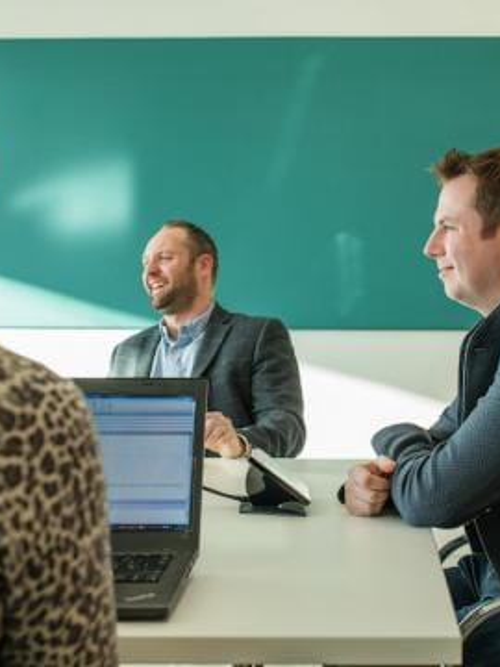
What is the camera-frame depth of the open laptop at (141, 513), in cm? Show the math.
Edges: (140, 379), (140, 620)
Physical size parallel to the image plane ≈ 36.7 cm
Apparent size = 620 - 379 = 241 px
Focal length ≈ 1150 px
Depth = focal length × physical size / apparent size = 1150 × 36.7 / 241 = 175.1 cm
